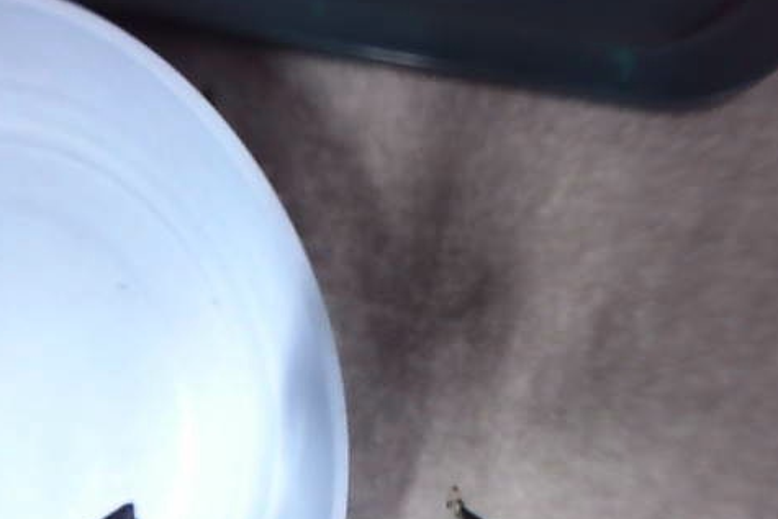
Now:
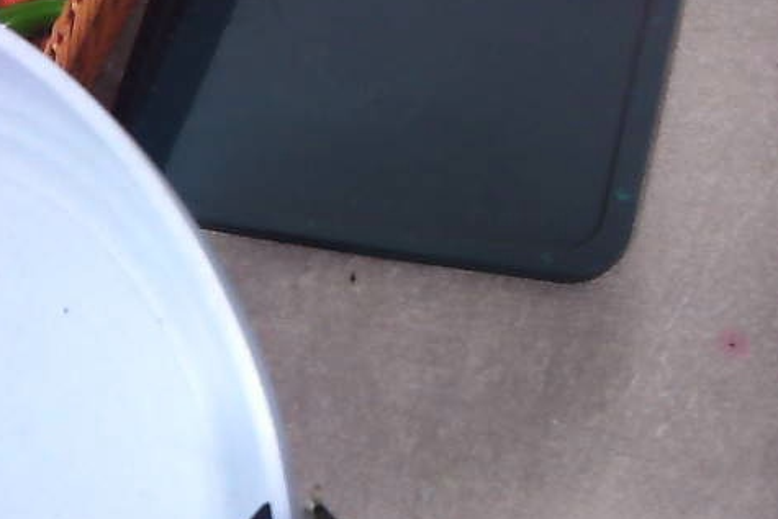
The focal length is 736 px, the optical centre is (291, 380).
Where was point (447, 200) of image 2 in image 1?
out of view
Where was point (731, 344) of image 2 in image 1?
out of view
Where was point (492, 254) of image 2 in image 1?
[497, 40]
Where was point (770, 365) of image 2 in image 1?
out of view
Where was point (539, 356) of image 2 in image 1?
[584, 281]
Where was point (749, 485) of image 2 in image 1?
out of view
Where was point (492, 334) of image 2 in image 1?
[487, 230]
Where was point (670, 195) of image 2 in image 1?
out of view
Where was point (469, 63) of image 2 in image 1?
out of view
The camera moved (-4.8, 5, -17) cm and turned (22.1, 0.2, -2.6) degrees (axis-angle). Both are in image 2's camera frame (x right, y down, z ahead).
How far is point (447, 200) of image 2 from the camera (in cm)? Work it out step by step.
In image 1: out of view, so can't triangulate
Depth: about 33.8 cm
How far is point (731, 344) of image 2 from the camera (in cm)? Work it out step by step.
In image 1: out of view, so can't triangulate
Depth: about 29.6 cm
